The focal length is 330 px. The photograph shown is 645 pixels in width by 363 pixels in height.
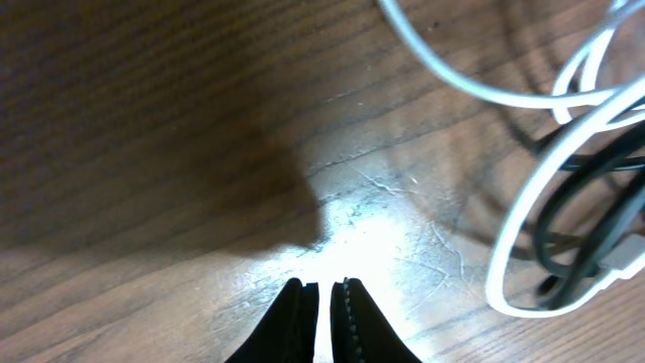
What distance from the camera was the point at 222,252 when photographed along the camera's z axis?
108 millimetres

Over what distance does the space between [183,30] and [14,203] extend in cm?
6.8

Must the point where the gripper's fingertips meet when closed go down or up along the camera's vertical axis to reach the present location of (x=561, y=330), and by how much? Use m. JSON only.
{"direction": "down", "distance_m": 0.037}

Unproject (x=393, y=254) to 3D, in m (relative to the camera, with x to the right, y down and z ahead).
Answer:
(0.025, 0.027, 0.121)

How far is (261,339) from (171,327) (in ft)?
0.23

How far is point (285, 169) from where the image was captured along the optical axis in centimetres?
10.3

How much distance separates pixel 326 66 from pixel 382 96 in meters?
0.02

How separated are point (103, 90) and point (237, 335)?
3.59 inches

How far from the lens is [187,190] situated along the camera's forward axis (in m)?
0.10

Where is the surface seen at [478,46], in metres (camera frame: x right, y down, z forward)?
(0.048, -0.042, 0.101)

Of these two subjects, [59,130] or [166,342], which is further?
[166,342]

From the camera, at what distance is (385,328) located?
65 mm

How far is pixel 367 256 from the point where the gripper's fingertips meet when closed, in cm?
2.9

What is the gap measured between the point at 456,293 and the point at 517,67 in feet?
0.29

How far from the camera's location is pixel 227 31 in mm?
87

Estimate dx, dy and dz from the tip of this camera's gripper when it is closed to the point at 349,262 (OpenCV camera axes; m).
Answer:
(0.010, -0.005, 0.023)

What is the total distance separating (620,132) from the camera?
12.1 centimetres

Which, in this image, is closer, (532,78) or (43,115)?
(43,115)

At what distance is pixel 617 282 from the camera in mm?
150

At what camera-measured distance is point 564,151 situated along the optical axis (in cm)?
11.8

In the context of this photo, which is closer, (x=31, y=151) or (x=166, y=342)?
(x=31, y=151)

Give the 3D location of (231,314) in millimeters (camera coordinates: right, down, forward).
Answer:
(-33, 47, 116)

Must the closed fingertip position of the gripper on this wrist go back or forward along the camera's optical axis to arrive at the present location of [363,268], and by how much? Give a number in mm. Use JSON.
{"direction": "forward", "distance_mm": 25}

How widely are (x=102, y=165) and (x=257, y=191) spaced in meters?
0.04

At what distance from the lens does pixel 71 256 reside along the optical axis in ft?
0.32
